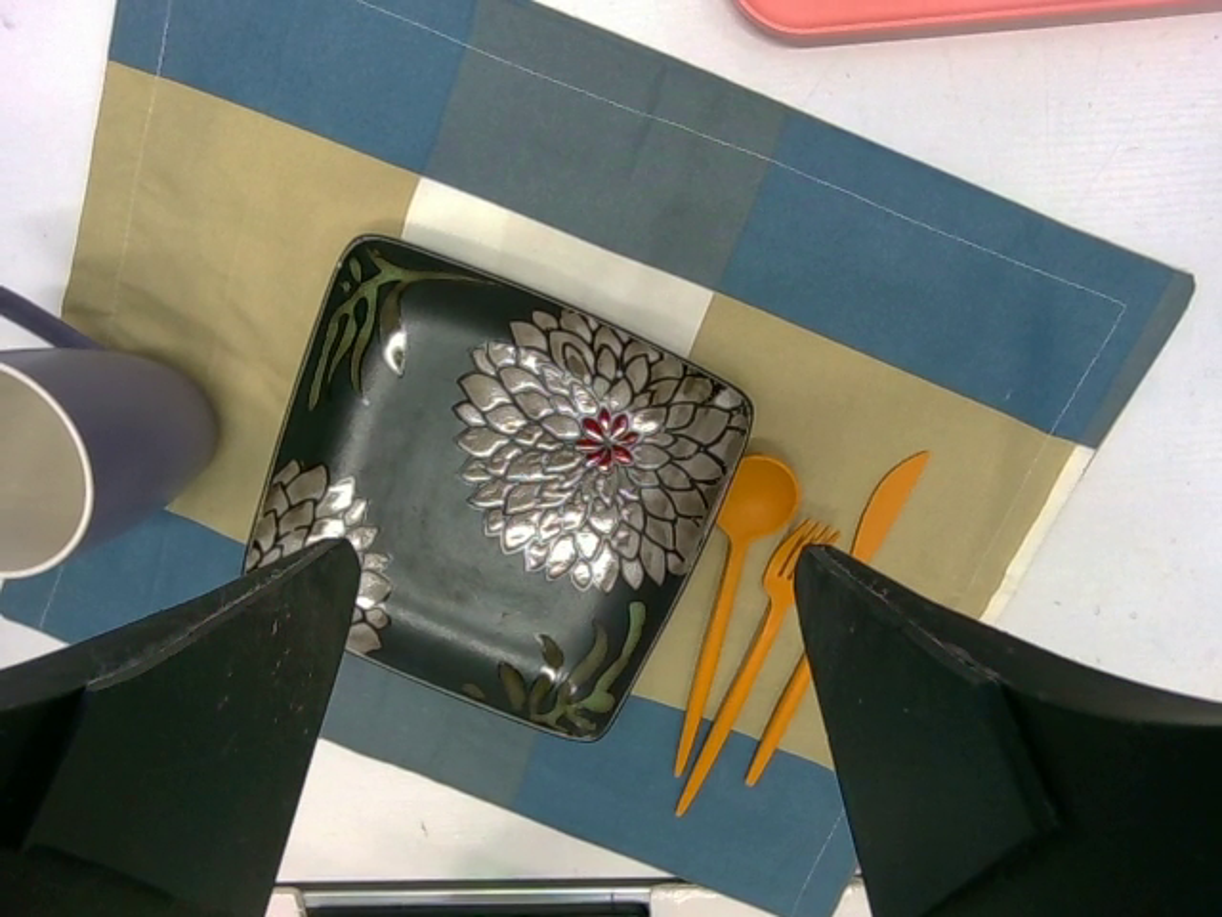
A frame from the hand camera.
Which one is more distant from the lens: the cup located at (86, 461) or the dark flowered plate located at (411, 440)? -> the dark flowered plate
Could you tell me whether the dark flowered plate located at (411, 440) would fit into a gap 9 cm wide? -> no
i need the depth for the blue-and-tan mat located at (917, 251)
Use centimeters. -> roughly 31.7 cm
